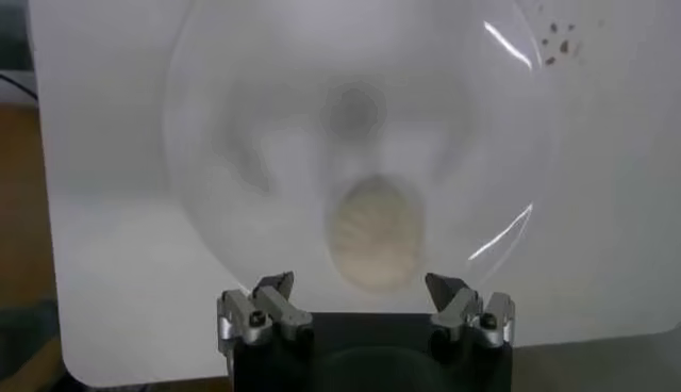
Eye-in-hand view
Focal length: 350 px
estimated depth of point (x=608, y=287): 35.5cm.
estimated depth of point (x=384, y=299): 32.0cm.
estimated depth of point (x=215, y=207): 28.9cm.
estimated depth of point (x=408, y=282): 32.1cm.
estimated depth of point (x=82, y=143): 27.1cm.
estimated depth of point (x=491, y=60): 30.5cm.
